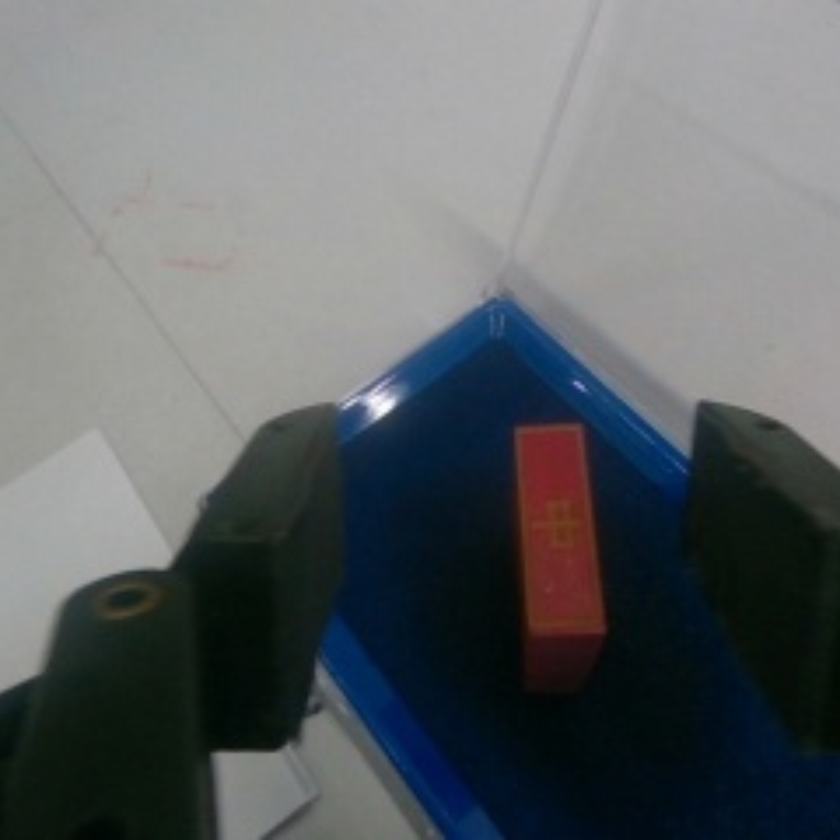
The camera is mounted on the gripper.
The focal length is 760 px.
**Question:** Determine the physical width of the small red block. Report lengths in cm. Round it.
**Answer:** 1 cm

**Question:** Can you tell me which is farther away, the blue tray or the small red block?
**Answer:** The blue tray is further away.

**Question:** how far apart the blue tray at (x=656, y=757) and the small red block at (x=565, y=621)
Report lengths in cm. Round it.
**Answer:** Just about 5 cm.

